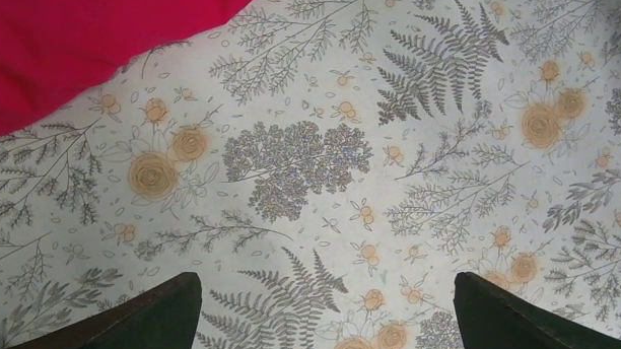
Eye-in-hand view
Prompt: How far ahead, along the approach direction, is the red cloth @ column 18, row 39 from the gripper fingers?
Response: approximately 8.7 inches

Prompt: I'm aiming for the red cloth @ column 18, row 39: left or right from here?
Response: left

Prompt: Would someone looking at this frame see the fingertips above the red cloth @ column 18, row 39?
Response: no

